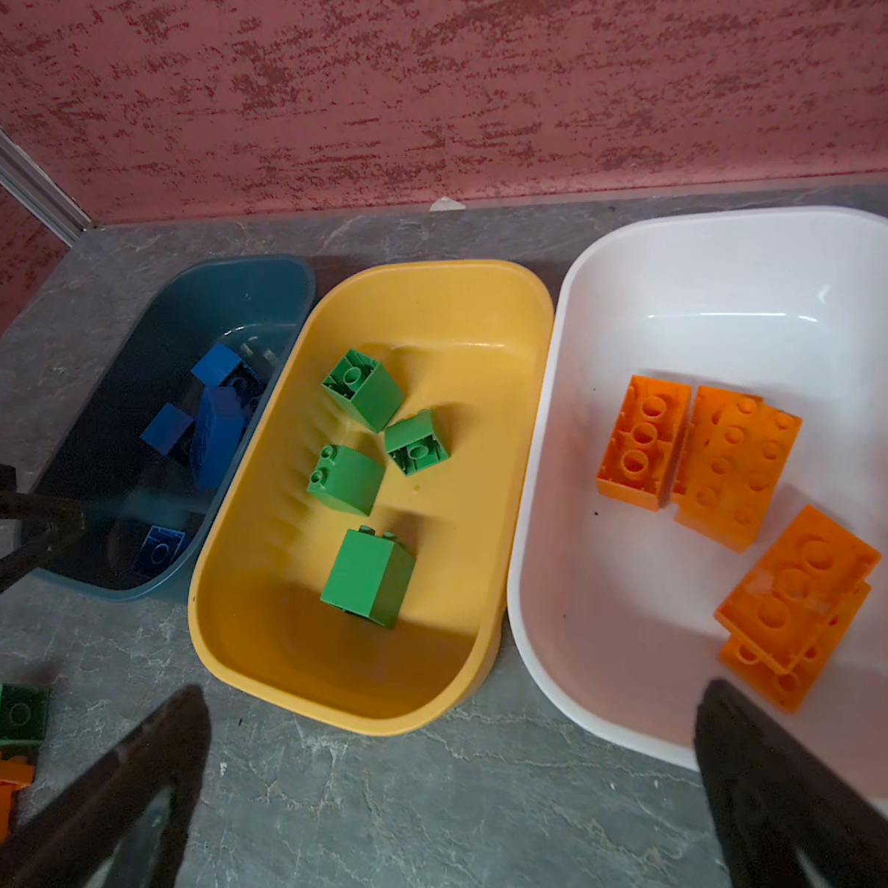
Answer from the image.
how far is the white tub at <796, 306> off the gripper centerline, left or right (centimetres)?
right: 20 cm

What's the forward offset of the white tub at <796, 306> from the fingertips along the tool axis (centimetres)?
about 22 cm

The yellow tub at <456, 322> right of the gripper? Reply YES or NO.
YES

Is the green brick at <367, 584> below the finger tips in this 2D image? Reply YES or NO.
NO

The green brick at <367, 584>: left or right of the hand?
left

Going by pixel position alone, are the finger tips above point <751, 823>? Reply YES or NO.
YES

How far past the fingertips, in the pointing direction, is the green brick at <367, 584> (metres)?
about 0.14 m

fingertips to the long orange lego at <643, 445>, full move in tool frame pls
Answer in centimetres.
right: 11 cm, down: 4 cm, forward: 17 cm

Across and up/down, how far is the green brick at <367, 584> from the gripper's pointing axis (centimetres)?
left: 4 cm, down: 10 cm

